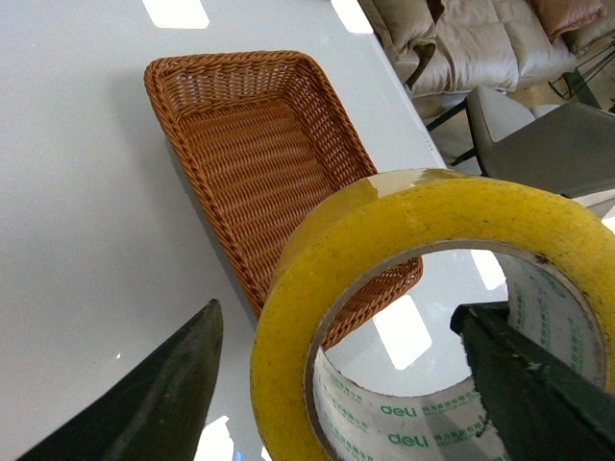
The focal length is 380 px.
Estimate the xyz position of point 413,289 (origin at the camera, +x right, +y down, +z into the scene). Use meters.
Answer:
(0.154, 0.078, 0.552)

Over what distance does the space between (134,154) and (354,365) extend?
13.66 inches

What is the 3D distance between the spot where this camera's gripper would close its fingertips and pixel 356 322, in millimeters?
319

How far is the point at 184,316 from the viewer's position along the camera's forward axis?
380 millimetres

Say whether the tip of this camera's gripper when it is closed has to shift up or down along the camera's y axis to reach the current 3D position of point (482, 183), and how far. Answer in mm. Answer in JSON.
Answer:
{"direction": "up", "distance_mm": 32}

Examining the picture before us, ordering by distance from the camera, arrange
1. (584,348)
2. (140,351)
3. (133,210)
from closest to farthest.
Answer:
(584,348) < (140,351) < (133,210)

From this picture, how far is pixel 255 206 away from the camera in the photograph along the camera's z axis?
45.9 centimetres

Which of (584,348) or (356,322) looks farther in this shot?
(356,322)

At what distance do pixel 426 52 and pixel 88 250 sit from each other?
125.5 cm

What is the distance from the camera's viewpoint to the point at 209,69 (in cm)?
44.5

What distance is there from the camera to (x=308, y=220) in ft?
0.356

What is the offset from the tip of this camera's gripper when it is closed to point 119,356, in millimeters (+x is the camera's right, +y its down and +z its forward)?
(-176, 87, 238)

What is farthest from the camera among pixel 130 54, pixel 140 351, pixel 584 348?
pixel 130 54

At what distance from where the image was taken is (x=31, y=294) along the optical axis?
1.060ft

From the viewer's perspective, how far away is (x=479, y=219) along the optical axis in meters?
0.082

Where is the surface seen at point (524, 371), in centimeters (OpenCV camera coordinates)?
(4.4, 2.8, 7.7)

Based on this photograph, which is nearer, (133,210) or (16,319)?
(16,319)

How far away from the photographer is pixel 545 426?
0.072 meters

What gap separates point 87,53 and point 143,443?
496mm

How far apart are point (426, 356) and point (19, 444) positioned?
1.455 ft

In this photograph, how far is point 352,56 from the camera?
70.6 centimetres

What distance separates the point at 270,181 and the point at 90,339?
0.262m

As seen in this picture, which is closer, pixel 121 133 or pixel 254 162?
pixel 121 133

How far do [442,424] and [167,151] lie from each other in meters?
0.404

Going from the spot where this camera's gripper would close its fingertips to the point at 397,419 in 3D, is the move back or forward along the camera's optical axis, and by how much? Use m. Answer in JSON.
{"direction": "forward", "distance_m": 0.027}

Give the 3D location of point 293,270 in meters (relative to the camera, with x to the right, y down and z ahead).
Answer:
(-0.003, 0.008, 0.085)

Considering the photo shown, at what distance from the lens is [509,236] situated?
0.083 m
